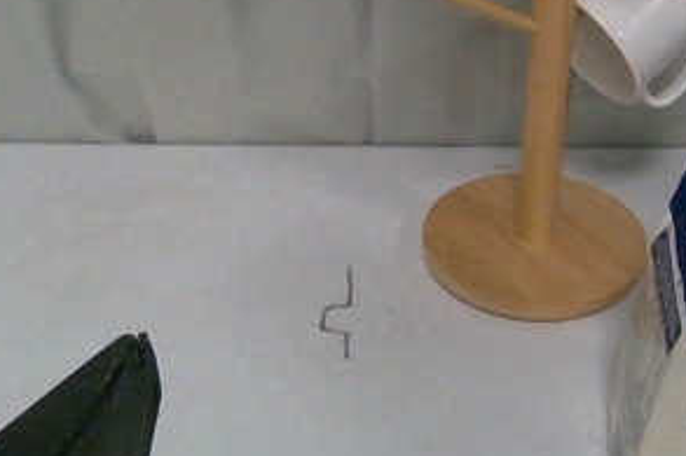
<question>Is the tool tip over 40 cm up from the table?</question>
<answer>No.</answer>
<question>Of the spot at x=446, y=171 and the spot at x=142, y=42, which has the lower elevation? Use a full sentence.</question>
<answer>Of the spot at x=446, y=171 and the spot at x=142, y=42, the spot at x=446, y=171 is lower.</answer>
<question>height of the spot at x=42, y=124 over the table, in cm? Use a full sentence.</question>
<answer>Measured up from the table, the spot at x=42, y=124 is at 2.0 cm.</answer>
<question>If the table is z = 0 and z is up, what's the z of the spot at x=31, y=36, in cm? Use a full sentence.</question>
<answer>The spot at x=31, y=36 is 9.2 cm above the table.</answer>
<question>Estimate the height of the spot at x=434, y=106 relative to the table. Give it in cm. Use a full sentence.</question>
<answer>Measured up from the table, the spot at x=434, y=106 is at 4.0 cm.</answer>
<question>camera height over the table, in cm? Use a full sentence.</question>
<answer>The camera is 32.8 cm above the table.</answer>
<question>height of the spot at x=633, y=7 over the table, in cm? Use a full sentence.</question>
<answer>The spot at x=633, y=7 is 15.3 cm above the table.</answer>
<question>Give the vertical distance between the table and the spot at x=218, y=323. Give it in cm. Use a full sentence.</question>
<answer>Relative to the table, the height of the spot at x=218, y=323 is 0.0 cm.</answer>
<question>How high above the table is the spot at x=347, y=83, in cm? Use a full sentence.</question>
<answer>Measured up from the table, the spot at x=347, y=83 is at 5.7 cm.</answer>
